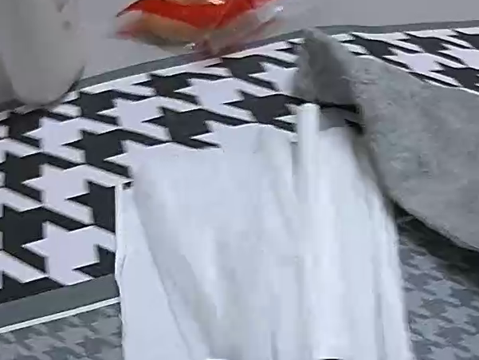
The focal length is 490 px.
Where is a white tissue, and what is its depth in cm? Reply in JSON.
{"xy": [261, 252], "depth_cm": 15.4}
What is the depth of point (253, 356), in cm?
13.3
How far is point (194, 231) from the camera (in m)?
0.159
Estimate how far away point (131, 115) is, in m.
0.204
